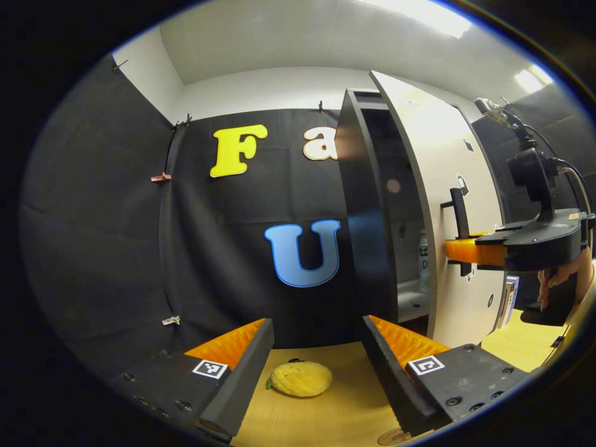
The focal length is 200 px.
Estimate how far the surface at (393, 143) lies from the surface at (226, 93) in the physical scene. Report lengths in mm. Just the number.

1059

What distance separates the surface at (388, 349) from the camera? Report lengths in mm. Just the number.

81

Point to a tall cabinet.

(364, 205)

